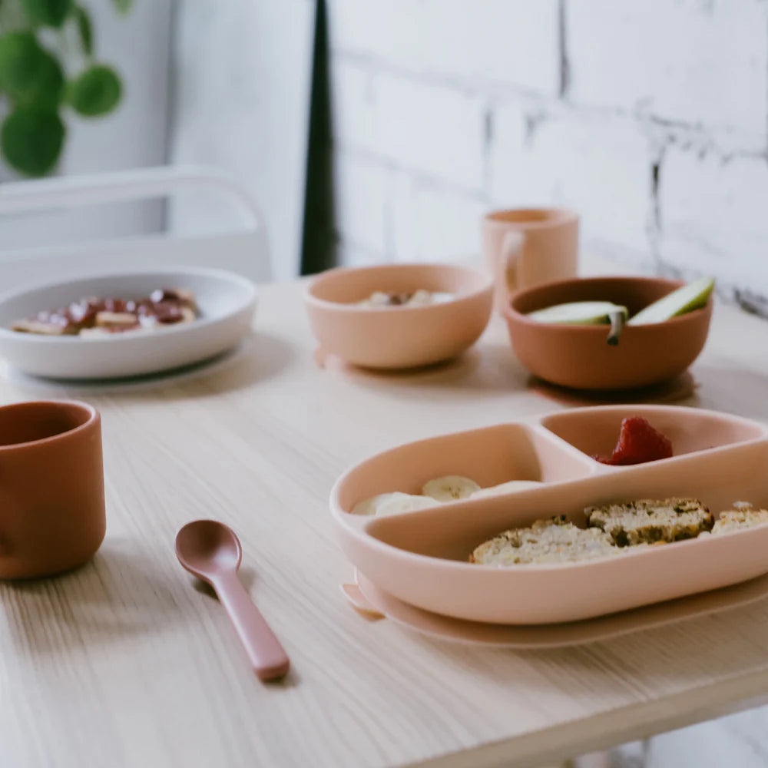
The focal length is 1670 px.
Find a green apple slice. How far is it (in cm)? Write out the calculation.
Pixel: (579, 312)
Edge pixels: (526, 316), (626, 310)
Span in pixels = √((626 - 526)² + (316 - 310)²) = 100 px
Real span ≈ 6.2 cm
Depth = focal length · real span / span in pixels = 1670 · 6.2 / 100 = 103.5 cm
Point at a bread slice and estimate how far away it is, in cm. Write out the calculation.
Pixel: (544, 545)
Edge pixels: (469, 556), (609, 539)
Span in pixels = √((609 - 469)² + (556 - 539)²) = 141 px
Real span ≈ 6.6 cm
Depth = focal length · real span / span in pixels = 1670 · 6.6 / 141 = 78.2 cm
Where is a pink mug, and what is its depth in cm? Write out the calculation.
Pixel: (529, 249)
Edge pixels: (488, 268), (577, 224)
Span in pixels = √((577 - 488)² + (268 - 224)²) = 99 px
Real span ≈ 7.0 cm
Depth = focal length · real span / span in pixels = 1670 · 7.0 / 99 = 118.1 cm
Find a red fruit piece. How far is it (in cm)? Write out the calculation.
Pixel: (638, 444)
Edge pixels: (594, 457), (667, 438)
Span in pixels = √((667 - 594)² + (457 - 438)²) = 75 px
Real span ≈ 3.8 cm
Depth = focal length · real span / span in pixels = 1670 · 3.8 / 75 = 84.6 cm
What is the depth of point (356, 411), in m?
1.03
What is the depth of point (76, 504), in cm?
82.8
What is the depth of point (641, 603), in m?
0.78
